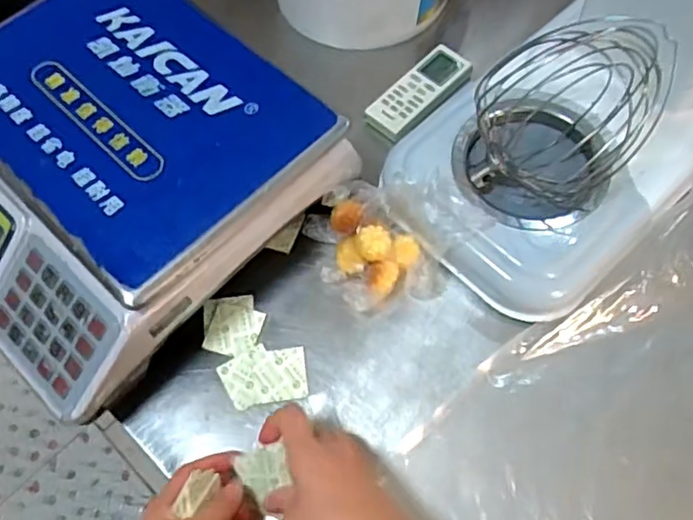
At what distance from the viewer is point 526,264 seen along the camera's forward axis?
53.9cm

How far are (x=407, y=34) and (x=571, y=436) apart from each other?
444 millimetres

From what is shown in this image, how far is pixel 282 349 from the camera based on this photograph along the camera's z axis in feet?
1.806

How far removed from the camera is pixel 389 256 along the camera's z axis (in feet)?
1.822

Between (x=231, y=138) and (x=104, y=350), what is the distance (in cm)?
19.3

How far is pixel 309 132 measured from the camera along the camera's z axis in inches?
20.13

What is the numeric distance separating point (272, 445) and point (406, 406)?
11.9 cm

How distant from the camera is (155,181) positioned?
49.8 centimetres

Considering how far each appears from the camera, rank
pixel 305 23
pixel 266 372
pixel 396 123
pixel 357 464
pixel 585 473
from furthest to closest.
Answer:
1. pixel 305 23
2. pixel 396 123
3. pixel 266 372
4. pixel 585 473
5. pixel 357 464

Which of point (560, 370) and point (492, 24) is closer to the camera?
point (560, 370)

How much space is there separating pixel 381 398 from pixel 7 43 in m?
0.466

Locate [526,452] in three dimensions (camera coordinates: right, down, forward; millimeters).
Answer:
(145, 155, 497)

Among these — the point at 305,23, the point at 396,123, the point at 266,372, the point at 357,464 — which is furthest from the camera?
the point at 305,23

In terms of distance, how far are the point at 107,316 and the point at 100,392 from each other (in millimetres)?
61

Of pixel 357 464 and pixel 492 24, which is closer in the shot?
pixel 357 464

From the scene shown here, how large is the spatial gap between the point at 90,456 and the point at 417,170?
1.049 meters

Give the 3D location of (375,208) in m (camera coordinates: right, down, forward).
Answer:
(0.025, -0.045, 0.545)

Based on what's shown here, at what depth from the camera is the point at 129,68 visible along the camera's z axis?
0.553 meters

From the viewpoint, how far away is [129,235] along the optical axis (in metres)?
0.474

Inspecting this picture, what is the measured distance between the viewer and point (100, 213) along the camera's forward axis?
483 millimetres

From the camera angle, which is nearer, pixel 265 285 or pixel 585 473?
pixel 585 473

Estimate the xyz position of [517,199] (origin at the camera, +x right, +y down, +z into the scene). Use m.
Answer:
(0.155, -0.055, 0.560)

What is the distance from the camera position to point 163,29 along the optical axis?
572 millimetres
